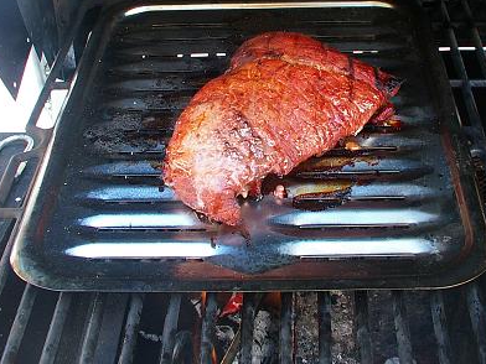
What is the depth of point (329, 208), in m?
0.65
